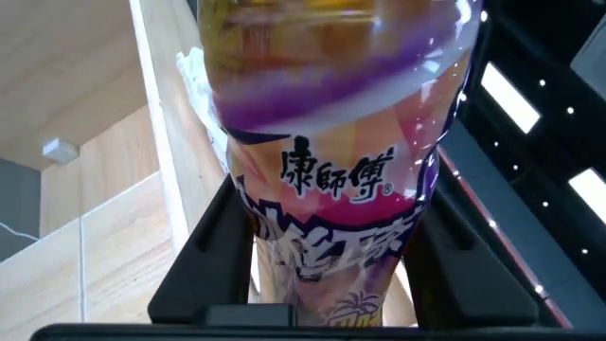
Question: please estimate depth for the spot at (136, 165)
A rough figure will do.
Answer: Looks like 1.19m.

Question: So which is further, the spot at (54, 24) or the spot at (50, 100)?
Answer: It would be the spot at (50, 100).

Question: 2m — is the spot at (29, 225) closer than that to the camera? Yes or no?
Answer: Yes

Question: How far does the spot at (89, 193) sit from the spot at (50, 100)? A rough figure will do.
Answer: Best guess: 0.36m.

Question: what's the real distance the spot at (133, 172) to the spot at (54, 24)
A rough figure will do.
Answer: ~0.52m

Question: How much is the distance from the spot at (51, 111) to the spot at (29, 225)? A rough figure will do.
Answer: It's about 0.46m.

